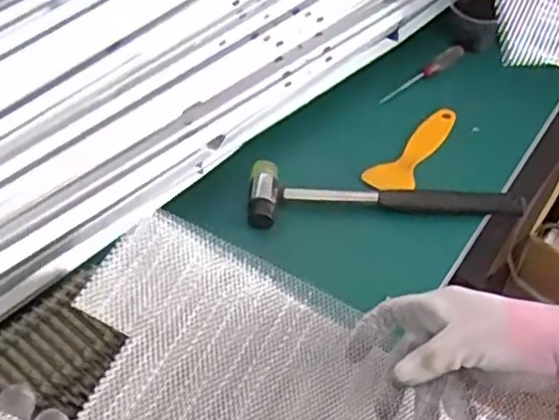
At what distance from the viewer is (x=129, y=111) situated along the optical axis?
22.23 inches

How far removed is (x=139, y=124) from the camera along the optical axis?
22.20 inches

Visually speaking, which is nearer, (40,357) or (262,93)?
(40,357)

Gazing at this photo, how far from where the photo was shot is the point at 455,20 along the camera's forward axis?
70.3 centimetres

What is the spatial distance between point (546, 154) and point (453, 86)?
0.804 meters

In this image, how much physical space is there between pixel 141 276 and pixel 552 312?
0.946 ft

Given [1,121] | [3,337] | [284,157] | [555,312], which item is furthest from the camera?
[284,157]

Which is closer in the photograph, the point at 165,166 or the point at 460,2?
the point at 165,166

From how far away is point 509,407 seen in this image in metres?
0.446

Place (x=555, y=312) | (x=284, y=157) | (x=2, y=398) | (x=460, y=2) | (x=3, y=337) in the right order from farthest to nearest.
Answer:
(x=460, y=2)
(x=284, y=157)
(x=3, y=337)
(x=555, y=312)
(x=2, y=398)

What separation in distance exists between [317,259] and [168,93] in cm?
19.3

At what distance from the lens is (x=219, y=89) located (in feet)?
1.927

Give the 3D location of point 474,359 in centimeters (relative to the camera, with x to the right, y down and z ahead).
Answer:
(13.4, 10.2, 42.8)

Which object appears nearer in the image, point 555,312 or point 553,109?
point 555,312

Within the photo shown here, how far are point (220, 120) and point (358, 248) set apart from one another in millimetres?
167

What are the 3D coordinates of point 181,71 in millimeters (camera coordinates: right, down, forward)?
(-78, -114, 583)

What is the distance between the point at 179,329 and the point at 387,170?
0.864 feet

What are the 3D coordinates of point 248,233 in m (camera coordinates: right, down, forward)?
(-0.026, 0.023, 0.607)

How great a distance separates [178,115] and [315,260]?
0.571 feet

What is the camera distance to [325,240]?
0.611 m

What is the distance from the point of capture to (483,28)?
69.7cm

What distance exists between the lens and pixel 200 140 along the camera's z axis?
58.3 cm

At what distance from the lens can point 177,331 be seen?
462 mm
